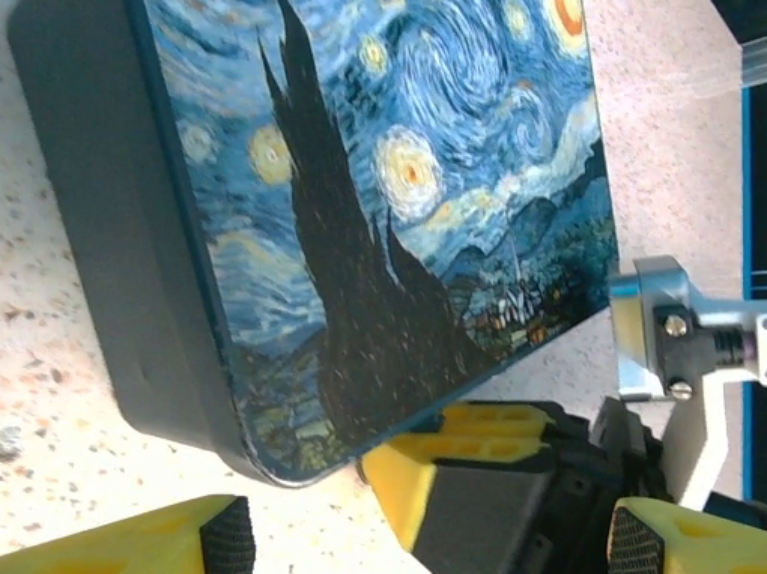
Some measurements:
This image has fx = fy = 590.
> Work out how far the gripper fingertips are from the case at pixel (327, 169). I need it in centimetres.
7.7 cm.
